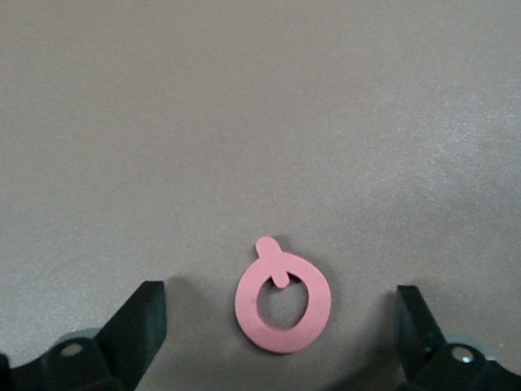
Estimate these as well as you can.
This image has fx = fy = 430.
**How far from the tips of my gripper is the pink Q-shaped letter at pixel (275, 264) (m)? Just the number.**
0.025

